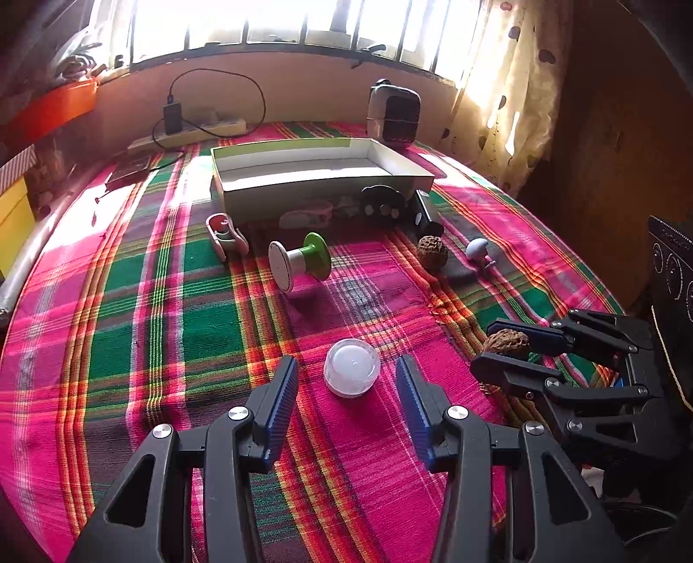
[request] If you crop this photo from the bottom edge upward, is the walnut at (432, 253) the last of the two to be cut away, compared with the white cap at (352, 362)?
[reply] Yes
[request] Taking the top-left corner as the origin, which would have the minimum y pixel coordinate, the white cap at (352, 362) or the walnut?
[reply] The walnut
